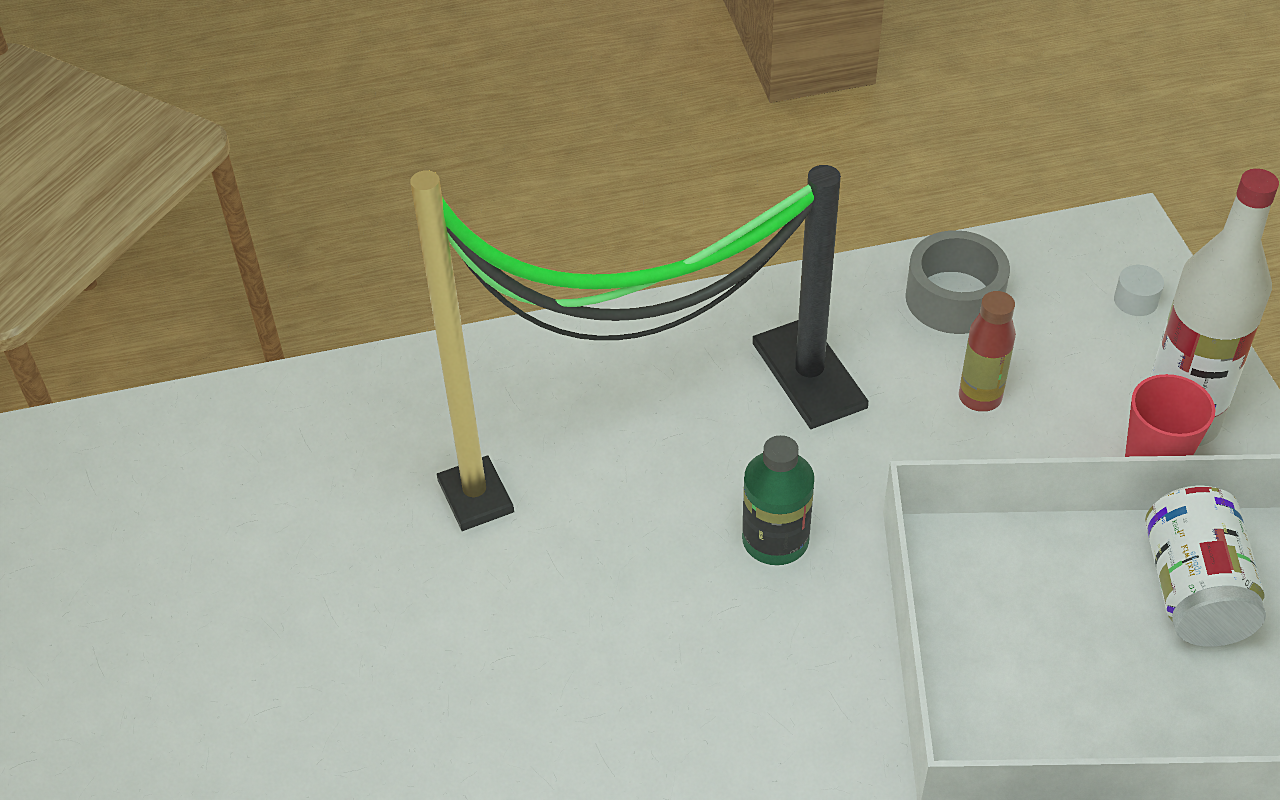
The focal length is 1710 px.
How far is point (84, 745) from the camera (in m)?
1.432
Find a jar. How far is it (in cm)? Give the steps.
Location: (1205, 566)
Edges: (1182, 488), (1227, 644)
Size in pixels = √((1227 - 1182)² + (644 - 488)²) = 162 px
Physical size ≈ 13.6 cm
Distance from the camera = focal length × physical size / size in pixels = 1710 × 13.6 / 162 = 143.6 cm
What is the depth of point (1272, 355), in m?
2.544
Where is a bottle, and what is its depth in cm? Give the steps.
Location: (1221, 300)
Edges: (1177, 287), (1260, 318)
Size in pixels = √((1260 - 1177)² + (318 - 287)²) = 89 px
Physical size ≈ 7.4 cm
Distance from the camera = focal length × physical size / size in pixels = 1710 × 7.4 / 89 = 142.2 cm
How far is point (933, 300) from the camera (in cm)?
168.7
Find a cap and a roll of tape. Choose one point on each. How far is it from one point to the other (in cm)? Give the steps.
Cap: at (1138, 290), depth ≈ 170.1 cm
Roll of tape: at (953, 258), depth ≈ 175.1 cm
Difference across the image ≈ 17.8 cm
Depth difference = 175.1 - 170.1 = 5.0 cm
Straight-line distance = √(difference across the image² + depth difference²) = √(17.8² + 5.0²) = 18.5 cm
